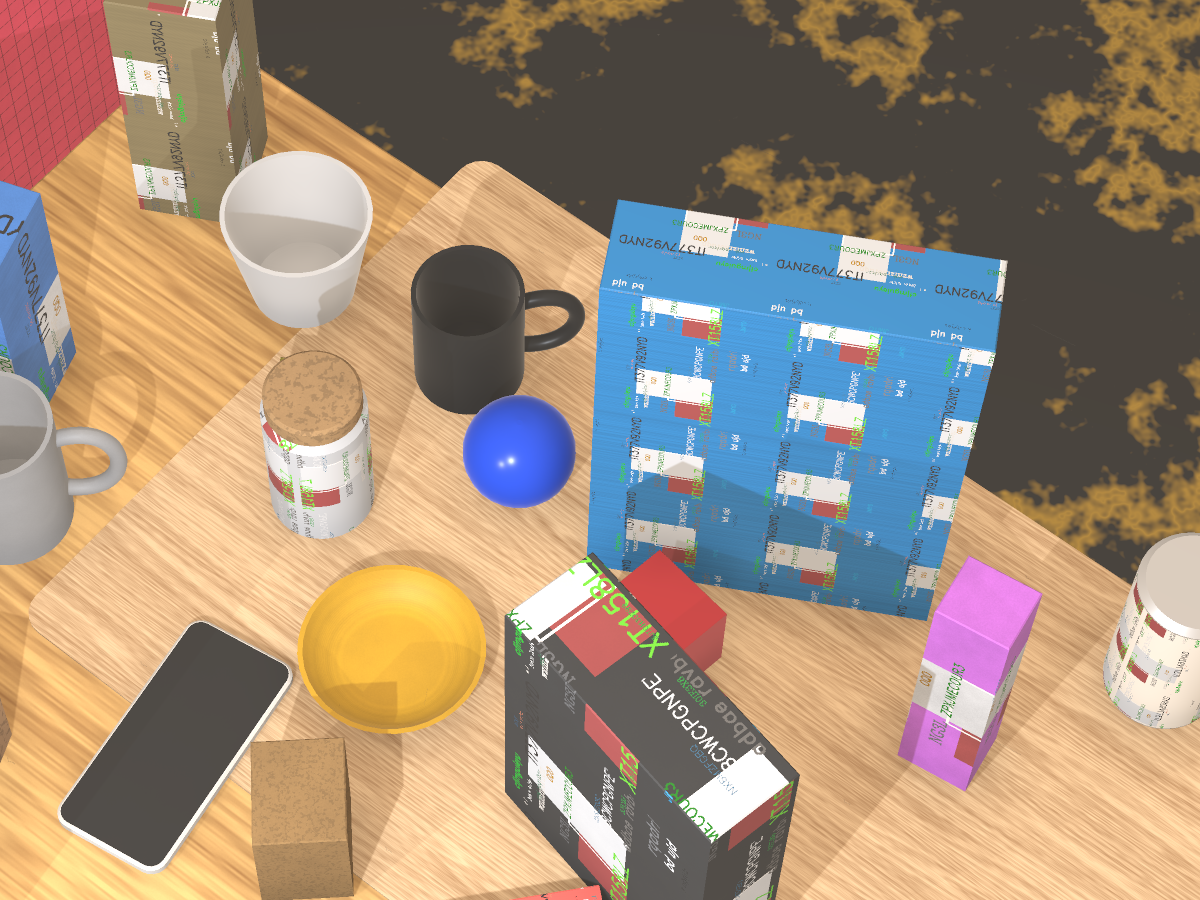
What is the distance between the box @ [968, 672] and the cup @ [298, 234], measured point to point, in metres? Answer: 0.54
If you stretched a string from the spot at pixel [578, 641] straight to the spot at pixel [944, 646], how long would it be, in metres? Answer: 0.21
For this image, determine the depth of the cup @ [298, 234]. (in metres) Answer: 1.92
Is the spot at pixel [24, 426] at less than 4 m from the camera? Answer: Yes.
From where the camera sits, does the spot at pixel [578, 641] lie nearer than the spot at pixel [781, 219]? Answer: Yes.
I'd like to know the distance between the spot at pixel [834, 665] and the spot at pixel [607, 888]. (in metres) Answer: 0.20
